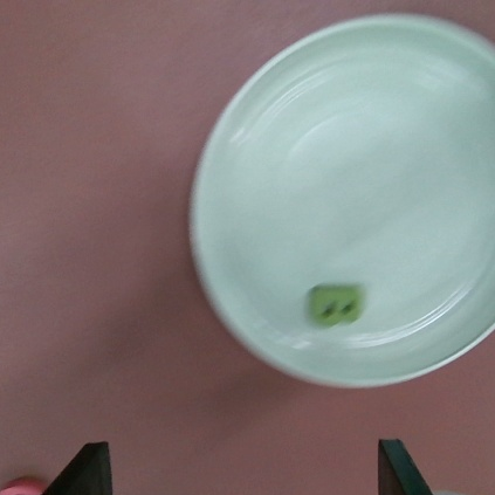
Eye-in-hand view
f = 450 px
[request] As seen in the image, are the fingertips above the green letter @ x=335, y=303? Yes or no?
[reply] No.
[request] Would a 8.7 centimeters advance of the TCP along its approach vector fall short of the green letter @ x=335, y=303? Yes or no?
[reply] Yes.
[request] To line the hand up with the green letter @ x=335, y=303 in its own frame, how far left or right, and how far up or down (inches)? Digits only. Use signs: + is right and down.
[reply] 1.9, -1.3
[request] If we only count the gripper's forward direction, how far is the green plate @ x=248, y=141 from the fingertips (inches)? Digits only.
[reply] 3.7
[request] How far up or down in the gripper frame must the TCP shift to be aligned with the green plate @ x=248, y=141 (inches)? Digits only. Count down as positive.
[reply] -4.9
